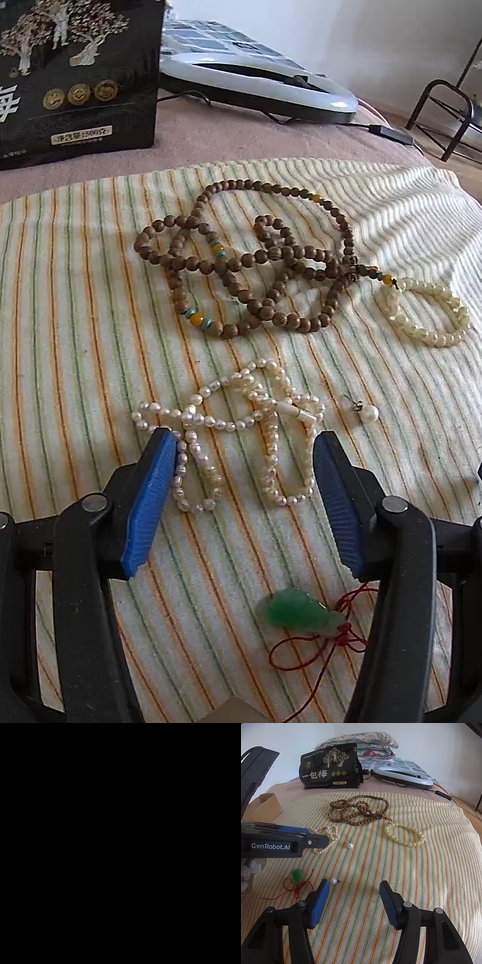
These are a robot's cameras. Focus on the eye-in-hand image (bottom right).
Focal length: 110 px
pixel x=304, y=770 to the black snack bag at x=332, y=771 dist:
13 centimetres
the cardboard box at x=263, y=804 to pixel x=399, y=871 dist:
33 centimetres
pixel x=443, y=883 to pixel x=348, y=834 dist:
17 centimetres
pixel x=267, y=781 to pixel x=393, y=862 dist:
84 centimetres
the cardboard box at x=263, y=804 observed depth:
20 centimetres
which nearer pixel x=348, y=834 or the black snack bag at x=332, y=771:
pixel x=348, y=834
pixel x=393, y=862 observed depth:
15 centimetres
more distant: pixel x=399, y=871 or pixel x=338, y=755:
pixel x=338, y=755
